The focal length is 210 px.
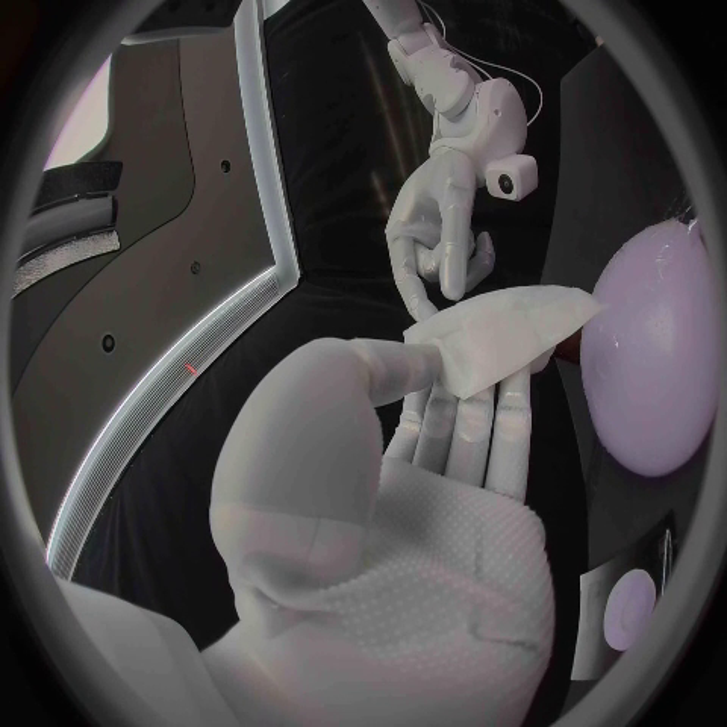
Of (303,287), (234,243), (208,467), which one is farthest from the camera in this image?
(303,287)

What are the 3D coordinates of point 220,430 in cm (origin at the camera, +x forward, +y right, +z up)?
(81.8, -69.3, -25.2)

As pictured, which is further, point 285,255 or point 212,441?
point 285,255

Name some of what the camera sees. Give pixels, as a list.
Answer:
- balloon [661, 362]

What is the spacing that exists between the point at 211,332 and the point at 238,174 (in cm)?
85.4

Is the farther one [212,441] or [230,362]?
[230,362]

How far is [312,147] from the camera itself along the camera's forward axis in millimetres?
998

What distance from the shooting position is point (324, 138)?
931 mm

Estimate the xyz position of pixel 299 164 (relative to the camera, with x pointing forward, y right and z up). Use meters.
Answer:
(1.108, -0.453, 1.101)

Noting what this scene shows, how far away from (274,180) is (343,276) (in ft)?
2.611

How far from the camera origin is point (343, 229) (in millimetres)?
1211

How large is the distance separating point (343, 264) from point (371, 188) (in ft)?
1.593

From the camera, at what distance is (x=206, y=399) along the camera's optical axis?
0.955 metres

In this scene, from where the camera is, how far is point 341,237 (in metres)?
1.250

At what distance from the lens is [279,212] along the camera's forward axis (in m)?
1.301

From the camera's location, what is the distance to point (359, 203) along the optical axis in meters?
1.061

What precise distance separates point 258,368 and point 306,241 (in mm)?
874

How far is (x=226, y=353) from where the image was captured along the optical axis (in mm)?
1193
